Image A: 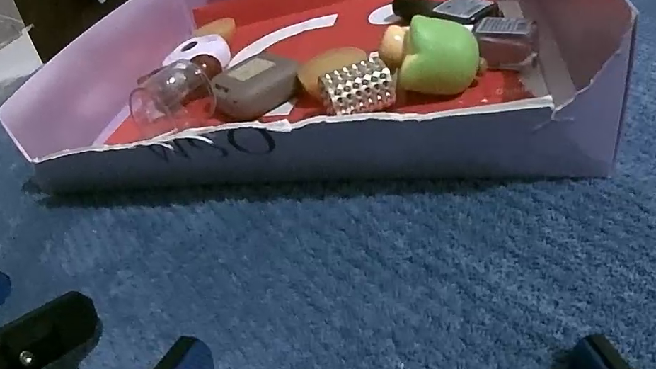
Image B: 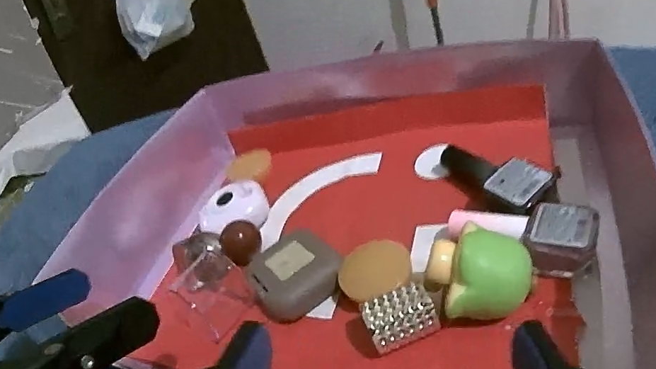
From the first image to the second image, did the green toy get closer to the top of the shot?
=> no
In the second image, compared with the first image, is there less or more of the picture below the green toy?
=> less
